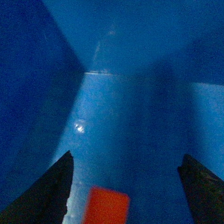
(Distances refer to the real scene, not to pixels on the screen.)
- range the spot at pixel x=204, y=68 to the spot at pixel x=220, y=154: 133 millimetres
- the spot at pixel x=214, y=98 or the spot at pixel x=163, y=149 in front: The spot at pixel x=163, y=149
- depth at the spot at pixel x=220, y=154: 244 millimetres
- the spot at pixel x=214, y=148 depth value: 249 millimetres
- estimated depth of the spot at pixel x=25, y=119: 259 millimetres
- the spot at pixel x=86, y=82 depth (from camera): 319 millimetres
